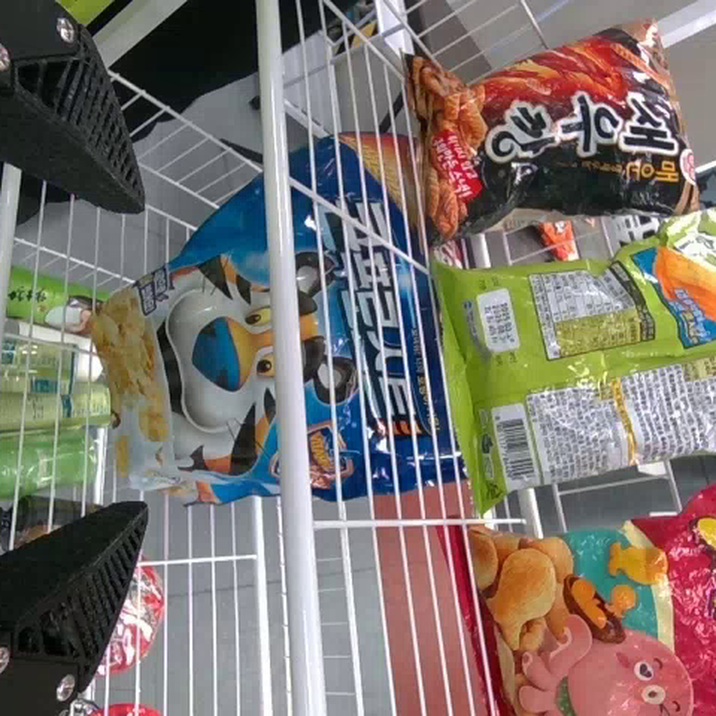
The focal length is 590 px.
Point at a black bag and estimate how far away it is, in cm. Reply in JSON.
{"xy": [567, 134], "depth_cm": 38.6}
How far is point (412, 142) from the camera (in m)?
0.437
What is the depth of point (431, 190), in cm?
40.3
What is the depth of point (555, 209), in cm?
42.4
